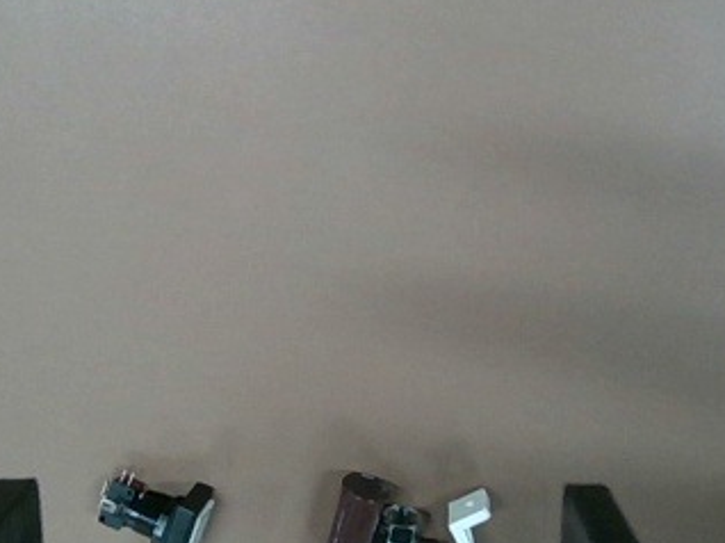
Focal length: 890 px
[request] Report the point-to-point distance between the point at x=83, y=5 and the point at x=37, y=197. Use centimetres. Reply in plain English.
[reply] approx 11.4 cm
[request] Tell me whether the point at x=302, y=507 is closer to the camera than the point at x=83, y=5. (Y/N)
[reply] N.
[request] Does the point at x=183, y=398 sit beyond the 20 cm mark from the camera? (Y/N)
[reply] Y.
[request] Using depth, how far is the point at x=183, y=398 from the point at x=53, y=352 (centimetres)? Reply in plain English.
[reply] I'd say 8.2 cm.
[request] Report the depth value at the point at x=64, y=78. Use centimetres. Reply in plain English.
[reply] It's 49.1 cm away.
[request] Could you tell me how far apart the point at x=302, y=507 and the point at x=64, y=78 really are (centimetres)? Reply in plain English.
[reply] About 29.3 cm.
